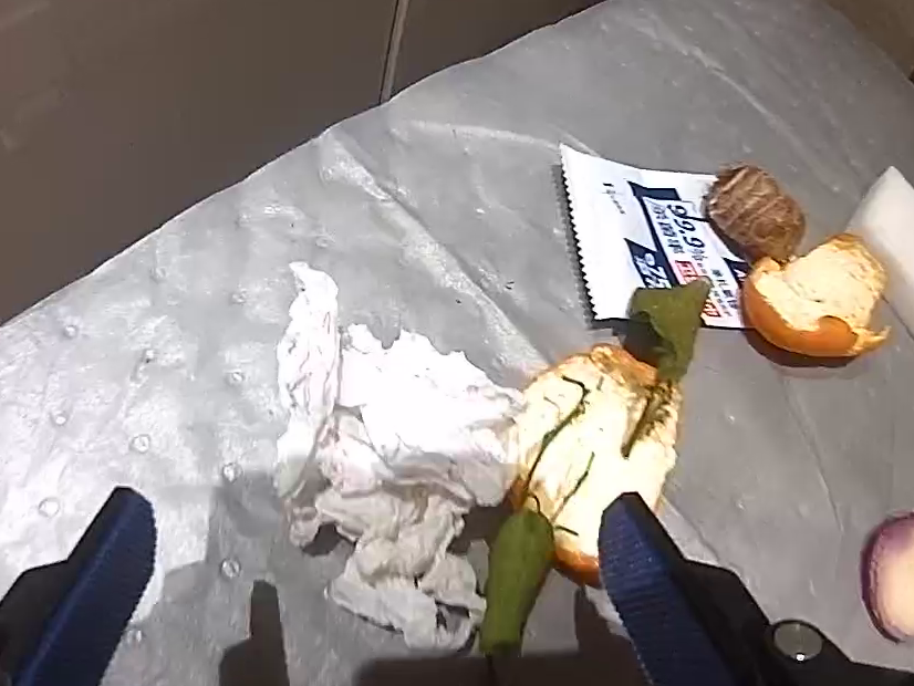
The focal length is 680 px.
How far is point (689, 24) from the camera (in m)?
0.309
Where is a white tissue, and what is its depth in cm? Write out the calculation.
Pixel: (407, 429)
Edge pixels: (278, 442), (510, 480)
Size in the image = √((510 − 278)² + (480 − 442)²) = 235 px
Physical size ≈ 5.6 cm
Depth = focal length × physical size ÷ size in the image = 680 × 5.6 ÷ 235 = 16.2 cm
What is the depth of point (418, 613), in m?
0.161
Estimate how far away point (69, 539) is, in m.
0.175
